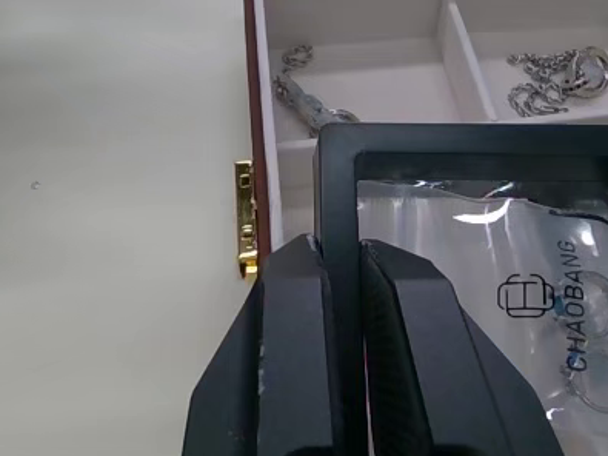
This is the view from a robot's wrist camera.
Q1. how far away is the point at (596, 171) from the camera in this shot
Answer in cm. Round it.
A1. 11 cm

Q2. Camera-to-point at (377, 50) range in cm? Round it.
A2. 25 cm

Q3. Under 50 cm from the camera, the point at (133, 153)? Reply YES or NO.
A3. YES

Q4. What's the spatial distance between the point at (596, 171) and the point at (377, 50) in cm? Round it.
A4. 16 cm

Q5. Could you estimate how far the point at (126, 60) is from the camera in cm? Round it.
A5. 27 cm

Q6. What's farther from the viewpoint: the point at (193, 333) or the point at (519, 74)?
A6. The point at (519, 74)

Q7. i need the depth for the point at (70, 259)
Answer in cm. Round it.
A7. 22 cm

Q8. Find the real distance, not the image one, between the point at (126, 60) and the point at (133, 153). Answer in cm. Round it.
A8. 5 cm

